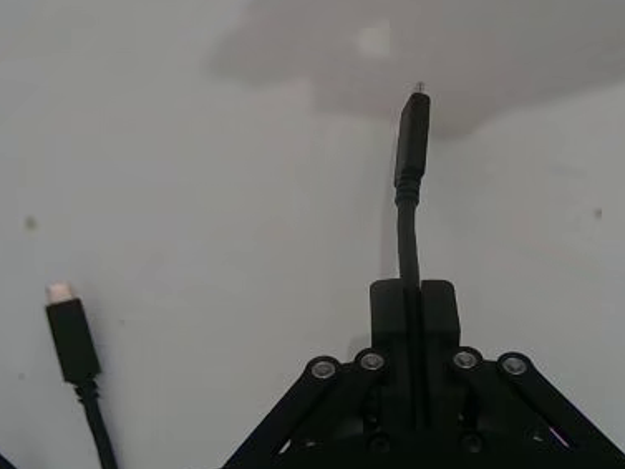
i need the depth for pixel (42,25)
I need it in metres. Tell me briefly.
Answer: Roughly 0.346 m.
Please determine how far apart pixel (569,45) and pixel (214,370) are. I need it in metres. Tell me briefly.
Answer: ~0.172 m
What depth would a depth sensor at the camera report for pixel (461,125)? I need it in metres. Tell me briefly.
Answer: Estimated at 0.217 m.
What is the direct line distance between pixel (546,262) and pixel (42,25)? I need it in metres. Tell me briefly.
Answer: About 0.283 m, straight-line.
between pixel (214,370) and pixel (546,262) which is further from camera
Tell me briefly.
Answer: Looks like pixel (214,370).
